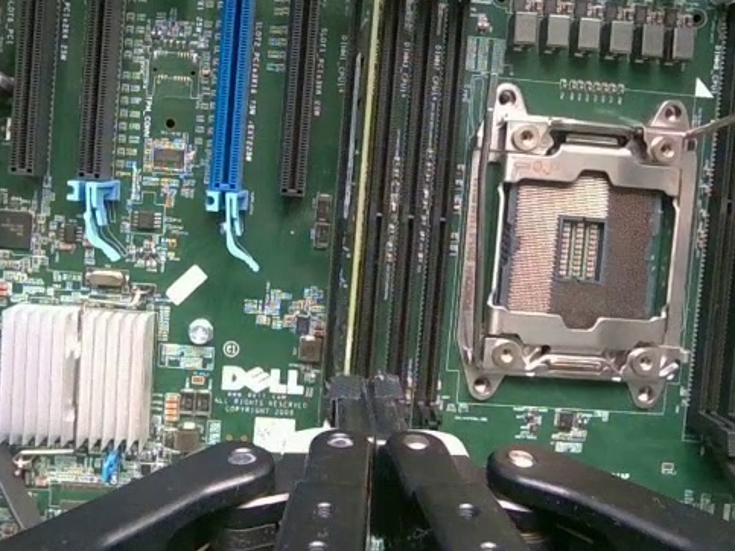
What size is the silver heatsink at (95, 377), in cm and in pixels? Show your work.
Physical size ≈ 4.5 cm
Endpoints: (0, 373), (152, 380)
Size in the image = √((152 - 0)² + (380 - 373)²) = 152 px
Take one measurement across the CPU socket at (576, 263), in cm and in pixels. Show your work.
Physical size ≈ 8.4 cm
Endpoints: (570, 378), (584, 122)
Size in the image = √((584 - 570)² + (378 - 122)²) = 256 px
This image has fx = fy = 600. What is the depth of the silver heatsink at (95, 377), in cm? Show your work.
Distance = focal length · physical size / size in the image = 600 · 4.5 / 152 = 17.8 cm
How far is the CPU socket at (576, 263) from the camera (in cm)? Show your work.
Distance = focal length · physical size / size in the image = 600 · 8.4 / 256 = 19.7 cm
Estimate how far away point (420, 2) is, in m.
0.189
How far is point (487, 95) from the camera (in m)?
0.194
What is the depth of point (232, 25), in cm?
18.1
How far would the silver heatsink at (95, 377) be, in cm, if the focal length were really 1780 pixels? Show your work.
Distance = focal length · physical size / size in the image = 1780 · 4.5 / 152 = 52.7 cm
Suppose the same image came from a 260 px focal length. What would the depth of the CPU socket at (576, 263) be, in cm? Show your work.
Distance = focal length · physical size / size in the image = 260 · 8.4 / 256 = 8.5 cm
